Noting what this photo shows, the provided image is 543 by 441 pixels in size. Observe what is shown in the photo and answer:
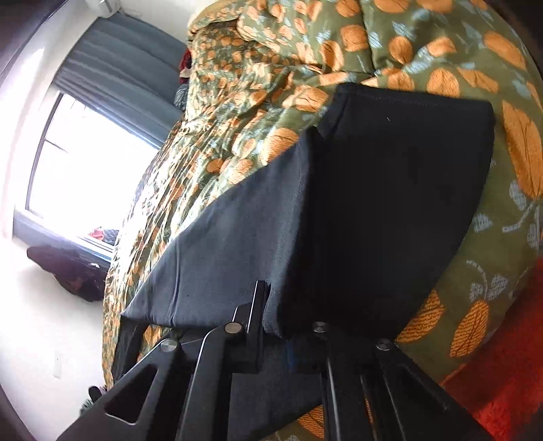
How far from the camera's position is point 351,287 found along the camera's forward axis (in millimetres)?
100

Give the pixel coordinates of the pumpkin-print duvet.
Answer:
[441,51]

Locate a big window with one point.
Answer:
(78, 169)

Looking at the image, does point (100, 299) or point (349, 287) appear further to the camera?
point (100, 299)

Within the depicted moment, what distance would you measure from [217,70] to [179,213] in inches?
23.54

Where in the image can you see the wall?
(37, 332)

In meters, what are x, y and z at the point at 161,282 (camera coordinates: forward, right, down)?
(0.257, -0.158, 0.068)

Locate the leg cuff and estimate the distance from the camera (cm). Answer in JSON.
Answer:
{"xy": [390, 203], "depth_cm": 9.8}

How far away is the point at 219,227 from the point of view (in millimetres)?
195

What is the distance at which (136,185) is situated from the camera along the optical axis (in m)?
2.27

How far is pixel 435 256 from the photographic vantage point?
7.5 cm

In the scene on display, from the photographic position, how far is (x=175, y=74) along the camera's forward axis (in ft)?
5.38

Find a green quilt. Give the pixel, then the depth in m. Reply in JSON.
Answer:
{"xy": [257, 112], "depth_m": 0.312}

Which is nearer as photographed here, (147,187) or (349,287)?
(349,287)

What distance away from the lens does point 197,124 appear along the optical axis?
0.63 m

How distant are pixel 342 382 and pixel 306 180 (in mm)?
107

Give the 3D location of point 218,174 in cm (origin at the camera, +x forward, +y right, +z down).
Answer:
(35.3, -9.9, -10.5)

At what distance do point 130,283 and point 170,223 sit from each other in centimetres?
26.3

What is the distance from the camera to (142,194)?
47.70 inches

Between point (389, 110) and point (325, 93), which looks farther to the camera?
point (325, 93)

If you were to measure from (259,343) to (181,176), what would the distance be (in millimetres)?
545

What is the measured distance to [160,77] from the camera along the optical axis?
1.57 m
